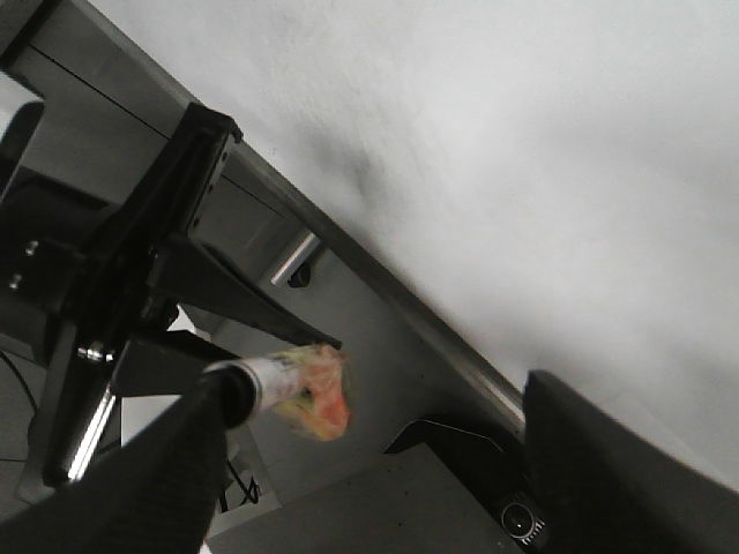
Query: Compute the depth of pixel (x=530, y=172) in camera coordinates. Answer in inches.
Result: Pixel (x=530, y=172) sits about 9 in away.
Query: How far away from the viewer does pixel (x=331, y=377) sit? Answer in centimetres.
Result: Looks like 18 cm.
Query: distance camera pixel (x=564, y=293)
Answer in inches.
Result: Depth: 9 in.
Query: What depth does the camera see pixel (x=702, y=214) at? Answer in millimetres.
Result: Around 172 mm.
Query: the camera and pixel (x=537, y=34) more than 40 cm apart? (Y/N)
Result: N
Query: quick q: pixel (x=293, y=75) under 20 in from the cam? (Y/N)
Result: Y
